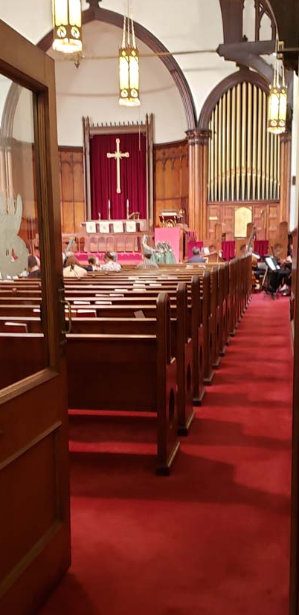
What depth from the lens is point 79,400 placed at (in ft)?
11.6

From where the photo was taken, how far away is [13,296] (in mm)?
3584

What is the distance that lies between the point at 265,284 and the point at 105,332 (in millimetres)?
9798

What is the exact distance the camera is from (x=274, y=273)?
492 inches

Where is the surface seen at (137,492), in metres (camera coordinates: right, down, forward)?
(-0.05, 0.83, 2.99)

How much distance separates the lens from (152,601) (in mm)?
2066

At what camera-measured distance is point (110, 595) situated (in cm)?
211

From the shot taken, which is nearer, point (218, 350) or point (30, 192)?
point (30, 192)

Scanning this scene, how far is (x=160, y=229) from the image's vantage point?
14.4m

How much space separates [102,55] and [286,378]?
13.0 meters

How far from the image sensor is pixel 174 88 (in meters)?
16.5

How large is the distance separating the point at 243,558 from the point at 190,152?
13.9m

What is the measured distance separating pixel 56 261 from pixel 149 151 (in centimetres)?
1510

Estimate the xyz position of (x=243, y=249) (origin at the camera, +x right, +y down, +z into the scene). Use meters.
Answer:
(2.05, -1.24, 14.84)

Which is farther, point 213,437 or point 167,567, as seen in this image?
point 213,437

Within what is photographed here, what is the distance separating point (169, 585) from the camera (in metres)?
2.16

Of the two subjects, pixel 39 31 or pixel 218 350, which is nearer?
pixel 218 350

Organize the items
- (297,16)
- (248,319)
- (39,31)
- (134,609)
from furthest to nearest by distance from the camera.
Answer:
(39,31) → (248,319) → (297,16) → (134,609)

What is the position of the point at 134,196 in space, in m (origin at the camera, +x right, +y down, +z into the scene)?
(-0.37, -2.73, 16.99)

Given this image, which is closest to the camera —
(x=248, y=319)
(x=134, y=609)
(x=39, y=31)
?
(x=134, y=609)

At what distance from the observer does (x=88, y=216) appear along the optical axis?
17211 mm

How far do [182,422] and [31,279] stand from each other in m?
1.73

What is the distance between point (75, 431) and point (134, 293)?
1213 mm
